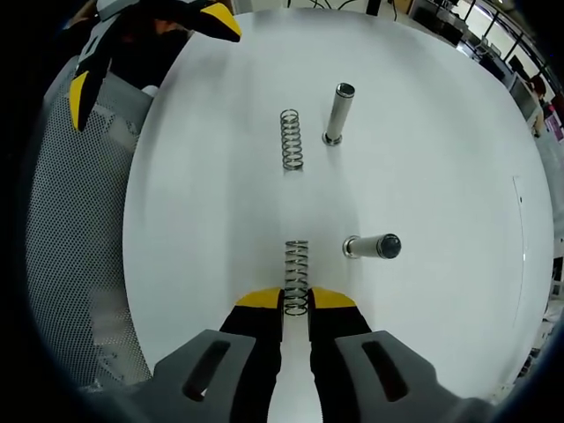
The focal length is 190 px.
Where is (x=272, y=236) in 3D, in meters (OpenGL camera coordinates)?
(-0.012, -0.021, -0.133)

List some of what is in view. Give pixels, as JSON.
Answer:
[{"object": "mesh chair seat", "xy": [79, 220]}]

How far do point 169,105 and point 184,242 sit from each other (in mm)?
173

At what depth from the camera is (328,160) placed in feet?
0.47

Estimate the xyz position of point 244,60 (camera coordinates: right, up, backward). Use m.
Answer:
(-0.059, 0.192, -0.183)

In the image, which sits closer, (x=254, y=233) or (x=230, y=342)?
(x=230, y=342)

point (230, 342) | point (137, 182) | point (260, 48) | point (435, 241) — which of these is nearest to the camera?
point (230, 342)

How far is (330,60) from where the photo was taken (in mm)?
178

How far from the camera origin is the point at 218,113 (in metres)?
0.16

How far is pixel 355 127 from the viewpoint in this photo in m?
0.15

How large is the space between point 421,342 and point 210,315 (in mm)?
188

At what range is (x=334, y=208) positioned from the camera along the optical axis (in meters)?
0.14

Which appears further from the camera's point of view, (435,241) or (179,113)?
(179,113)

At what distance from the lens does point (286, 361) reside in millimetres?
109

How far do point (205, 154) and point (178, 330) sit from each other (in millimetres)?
161

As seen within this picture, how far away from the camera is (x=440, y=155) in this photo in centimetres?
14.4

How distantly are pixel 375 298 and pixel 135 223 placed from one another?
0.23 meters

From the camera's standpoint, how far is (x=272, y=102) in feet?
0.53
